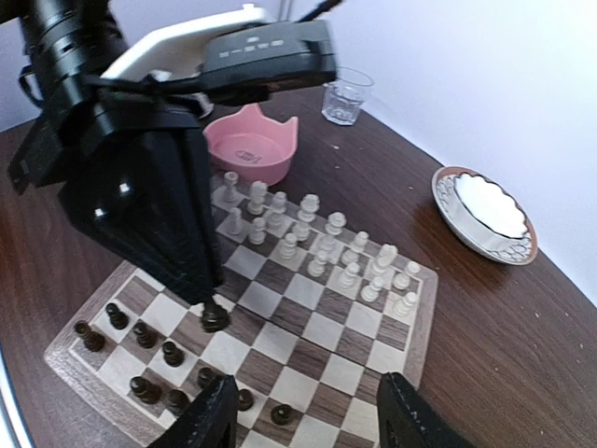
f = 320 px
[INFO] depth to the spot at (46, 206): 11.9 in
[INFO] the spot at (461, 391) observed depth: 10.5 in
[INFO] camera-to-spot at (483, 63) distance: 17.7 in
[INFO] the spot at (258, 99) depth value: 5.0 in
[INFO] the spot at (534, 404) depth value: 10.2 in
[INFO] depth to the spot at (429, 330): 11.1 in
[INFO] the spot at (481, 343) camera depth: 12.2 in
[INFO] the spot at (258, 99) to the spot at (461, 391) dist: 12.7 in
